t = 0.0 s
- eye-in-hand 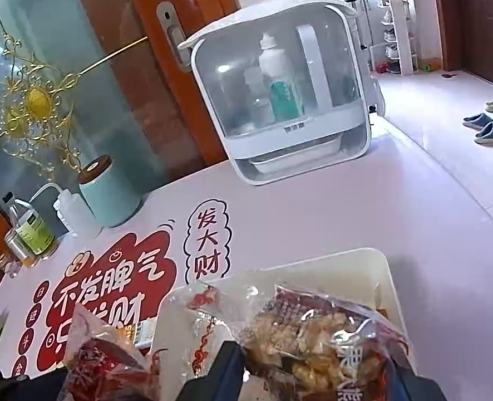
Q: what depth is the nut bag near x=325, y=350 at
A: 9.5 cm
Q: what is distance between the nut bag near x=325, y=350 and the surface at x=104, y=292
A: 55.9 cm
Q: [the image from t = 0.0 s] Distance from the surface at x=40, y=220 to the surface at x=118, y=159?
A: 25.5 cm
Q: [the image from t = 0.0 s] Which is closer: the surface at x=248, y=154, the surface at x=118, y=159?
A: The surface at x=248, y=154
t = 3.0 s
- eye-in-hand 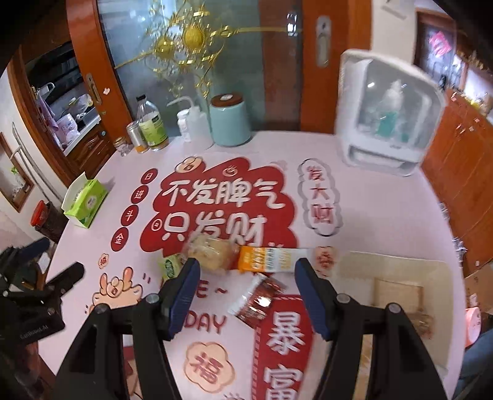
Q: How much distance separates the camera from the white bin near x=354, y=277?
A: 26.6 cm
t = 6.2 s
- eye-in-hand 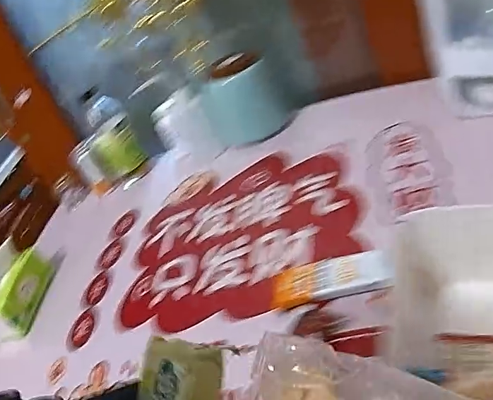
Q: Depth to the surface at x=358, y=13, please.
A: 65.8 cm
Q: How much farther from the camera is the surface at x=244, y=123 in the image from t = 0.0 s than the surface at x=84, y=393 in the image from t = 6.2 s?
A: 11.2 cm
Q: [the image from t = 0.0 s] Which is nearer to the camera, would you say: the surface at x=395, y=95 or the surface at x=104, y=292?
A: The surface at x=104, y=292
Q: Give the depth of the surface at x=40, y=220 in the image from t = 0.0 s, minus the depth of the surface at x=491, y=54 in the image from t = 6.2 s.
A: 30.8 cm
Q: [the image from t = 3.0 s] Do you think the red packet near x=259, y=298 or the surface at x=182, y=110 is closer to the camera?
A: The red packet near x=259, y=298
